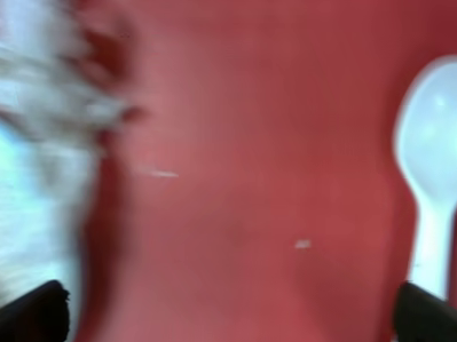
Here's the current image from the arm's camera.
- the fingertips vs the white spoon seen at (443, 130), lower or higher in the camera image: lower
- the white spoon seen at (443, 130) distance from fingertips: 10.3 centimetres
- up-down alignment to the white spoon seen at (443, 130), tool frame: 2.5 centimetres up
